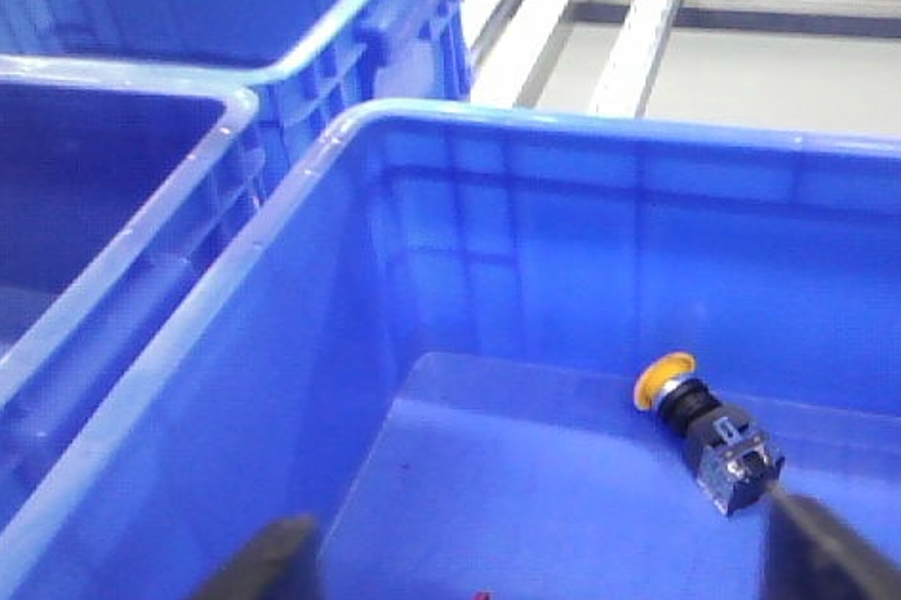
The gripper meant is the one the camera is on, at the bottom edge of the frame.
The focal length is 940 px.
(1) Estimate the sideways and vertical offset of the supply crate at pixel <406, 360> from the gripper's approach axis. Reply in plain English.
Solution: Shift 7.1 centimeters to the left and 13.7 centimeters down.
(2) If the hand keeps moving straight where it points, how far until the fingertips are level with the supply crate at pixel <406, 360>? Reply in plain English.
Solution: Roughly 39.1 centimeters ahead of the tips.
